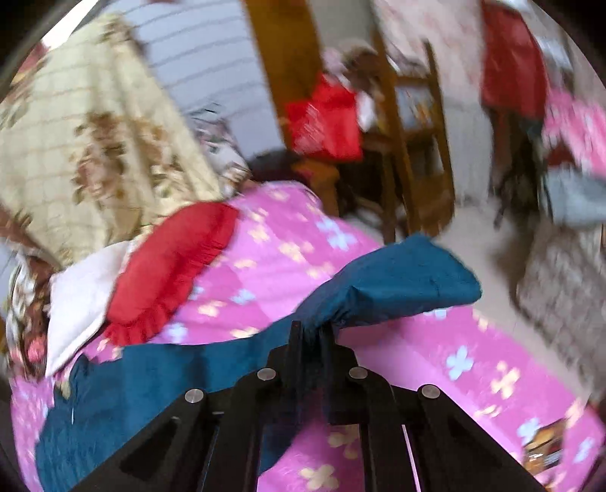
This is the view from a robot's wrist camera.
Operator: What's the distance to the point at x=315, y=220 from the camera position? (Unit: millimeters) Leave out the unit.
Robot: 471
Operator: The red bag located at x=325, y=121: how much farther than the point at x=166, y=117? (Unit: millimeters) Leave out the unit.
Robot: 228
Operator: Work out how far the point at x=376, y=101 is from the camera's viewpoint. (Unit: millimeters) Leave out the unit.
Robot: 678
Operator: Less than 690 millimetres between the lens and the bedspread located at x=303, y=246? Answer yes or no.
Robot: Yes.
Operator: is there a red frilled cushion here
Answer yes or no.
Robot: Yes.
